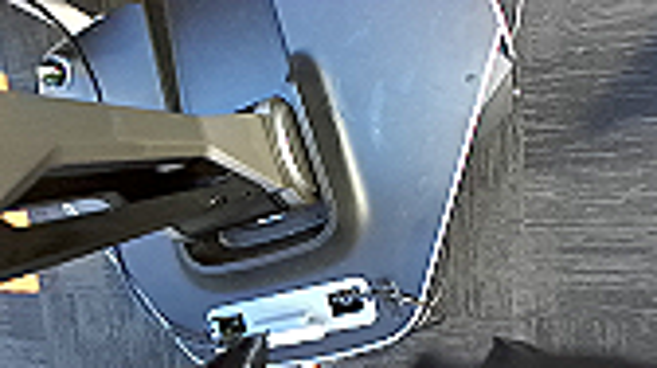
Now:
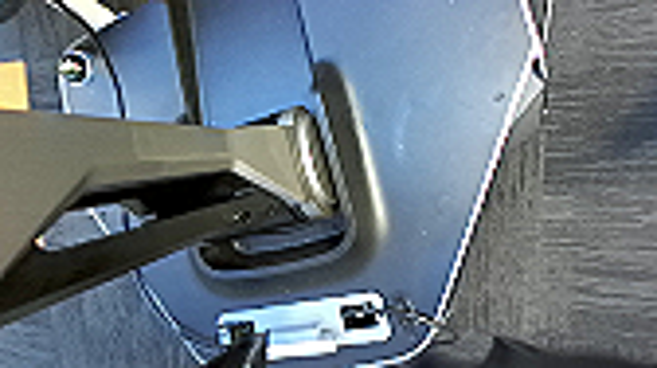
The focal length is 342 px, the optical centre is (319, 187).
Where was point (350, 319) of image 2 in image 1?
[338, 304]
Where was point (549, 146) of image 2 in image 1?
[527, 130]
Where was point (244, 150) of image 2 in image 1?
[218, 136]
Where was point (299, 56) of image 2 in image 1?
[275, 50]
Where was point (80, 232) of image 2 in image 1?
hidden
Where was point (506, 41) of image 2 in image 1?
[473, 23]
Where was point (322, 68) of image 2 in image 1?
[298, 60]
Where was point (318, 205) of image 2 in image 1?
[299, 193]
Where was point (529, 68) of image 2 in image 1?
[497, 47]
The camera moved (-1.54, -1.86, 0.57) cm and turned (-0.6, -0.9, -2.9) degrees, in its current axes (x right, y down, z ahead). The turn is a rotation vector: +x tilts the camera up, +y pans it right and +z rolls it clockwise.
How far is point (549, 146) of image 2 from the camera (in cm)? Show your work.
In image 1: (527, 130)
Lens distortion: small
Without the rotation = (527, 130) rotated by (0.6, 0.9, 2.9) degrees = (538, 137)
Shift in x = 538 − 549 = -11 px
Pixels from centre = 538 − 319 = 219 px
Depth = (focal length × move right − pixels from centre × move ahead) ÷ shift = (342 × (-1.54) − 219 × 0.57) ÷ (-11) = (-526.68 − 124.83) ÷ (-11) = -651.51 ÷ (-11) = 59.2 cm
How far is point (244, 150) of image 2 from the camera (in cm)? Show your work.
In image 1: (218, 136)
Lens distortion: small
Without the rotation = (218, 136) rotated by (0.6, 0.9, 2.9) degrees = (226, 128)
Shift in y = 128 − 150 = -22 px
Pixels from centre = 128 − 187 = -59 px
Depth = (focal length × move down − pixels from centre × move ahead) ÷ shift = (342 × (-1.86) − (-59) × 0.57) ÷ (-22) = (-636.12 − (-33.63)) ÷ (-22) = -602.49 ÷ (-22) = 27.4 cm
